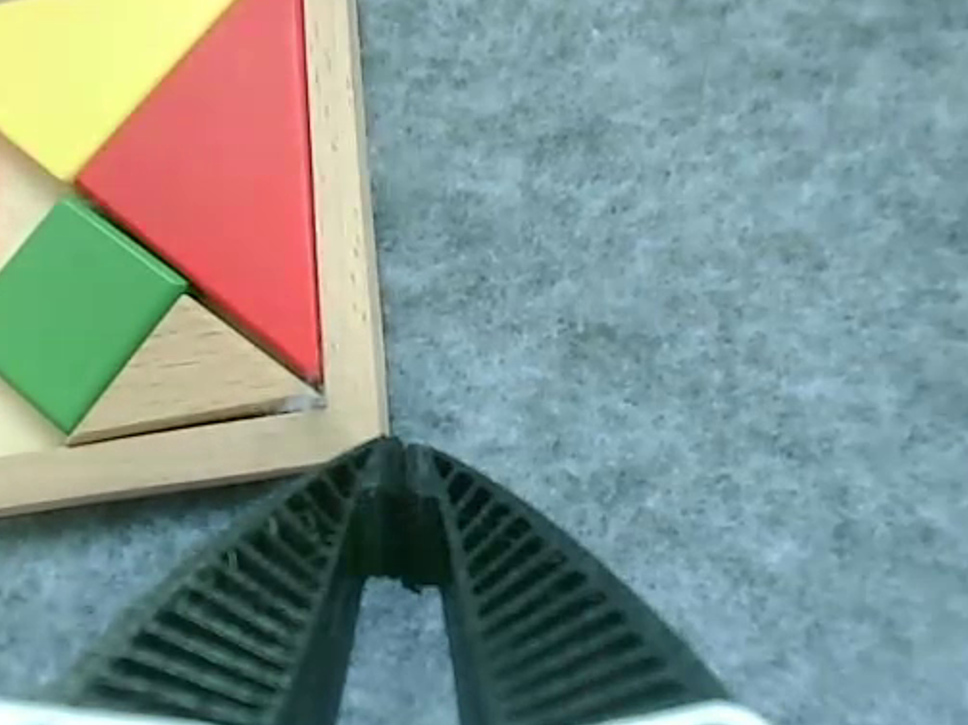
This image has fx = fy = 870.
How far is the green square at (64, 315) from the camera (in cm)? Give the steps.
Actual span ≈ 3.4 cm
Opposite edges: (9, 384), (127, 237)
Span in the image = √((127 − 9)² + (384 − 237)²) = 189 px
Distance from the camera = focal length × actual span / span in the image = 870 × 3.4 / 189 = 15.7 cm
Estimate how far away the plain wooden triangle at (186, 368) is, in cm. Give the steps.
Actual span ≈ 2.2 cm
Opposite edges: (176, 303), (195, 423)
Span in the image = √((195 − 176)² + (423 − 303)²) = 121 px
Distance from the camera = focal length × actual span / span in the image = 870 × 2.2 / 121 = 15.8 cm
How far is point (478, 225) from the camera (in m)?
0.160
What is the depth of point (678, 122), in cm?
16.0
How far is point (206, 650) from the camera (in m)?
0.086
